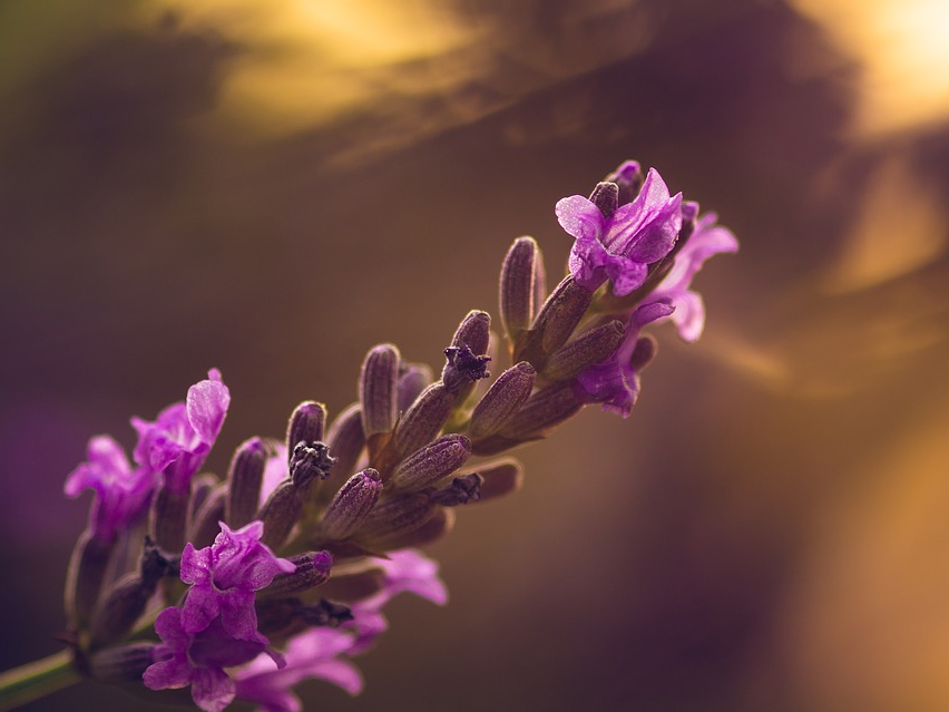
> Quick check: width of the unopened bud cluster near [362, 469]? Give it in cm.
That'd be about 1.8 cm.
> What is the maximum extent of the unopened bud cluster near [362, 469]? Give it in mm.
Maybe 43 mm.
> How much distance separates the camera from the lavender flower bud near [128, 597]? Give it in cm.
I'd estimate 7.2 cm.
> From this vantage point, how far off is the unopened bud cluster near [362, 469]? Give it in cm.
Around 7.3 cm.
